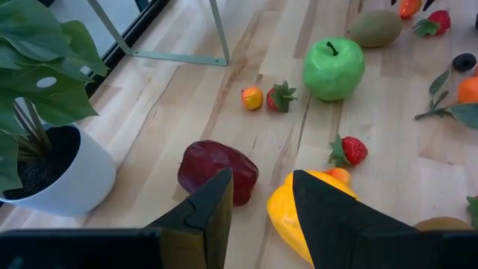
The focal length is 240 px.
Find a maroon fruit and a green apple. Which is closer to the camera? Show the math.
Maroon fruit: at (210, 156), depth ~ 24.3 cm
Green apple: at (334, 62), depth ~ 28.2 cm
Comparison: 24.3 < 28.2
Answer: maroon fruit
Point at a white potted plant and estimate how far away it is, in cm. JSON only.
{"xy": [58, 167], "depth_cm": 24.9}
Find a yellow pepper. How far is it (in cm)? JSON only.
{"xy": [284, 200], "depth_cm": 20.9}
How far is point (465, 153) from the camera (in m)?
0.264
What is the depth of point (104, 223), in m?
0.286
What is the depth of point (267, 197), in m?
0.273
